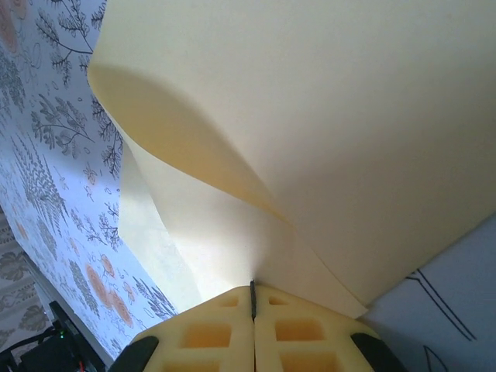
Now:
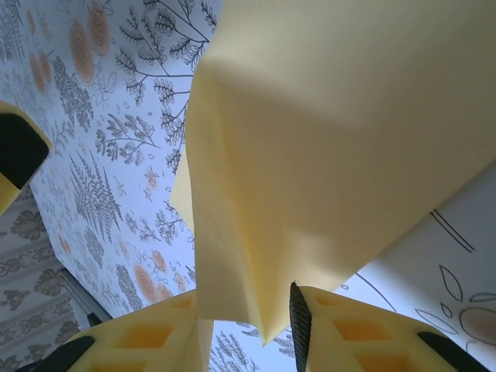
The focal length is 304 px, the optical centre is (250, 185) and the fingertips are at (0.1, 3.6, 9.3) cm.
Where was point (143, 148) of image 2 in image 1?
[78, 139]
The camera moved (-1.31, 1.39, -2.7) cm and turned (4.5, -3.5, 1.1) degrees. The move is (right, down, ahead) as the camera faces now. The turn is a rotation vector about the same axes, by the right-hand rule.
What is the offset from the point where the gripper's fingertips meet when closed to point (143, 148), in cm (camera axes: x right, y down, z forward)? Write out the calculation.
In image 1: (78, 139)
Lens distortion: small
With the camera's turn undone = (78, 139) rotated by (-4.5, 3.5, -1.1) degrees = (102, 167)
Disparity in x = 102 − 143 = -41 px
Pixels from centre = 102 − 250 = -148 px
Depth = (focal length × move right − pixels from centre × move ahead) ÷ disparity = (304 × (-1.31) − (-148) × (-2.7)) ÷ (-41) = (-398.24 − 399.6) ÷ (-41) = -797.84 ÷ (-41) = 19.5 cm
Right of the camera = (x − centre x) × depth ÷ focal length = (143 − 250) × 19.5 ÷ 304 = -6.9 cm
Down from the camera = (y − centre y) × depth ÷ focal length = (148 − 185) × 19.5 ÷ 304 = -2.4 cm
From the fingertips = (right, down, depth) − fingertips = (-6.9, -2.4, 19.5) − (0.1, 3.6, 9.3) = (-7.0, -6.0, 10.2) cm
Would the fingertips close on that exact spot? no
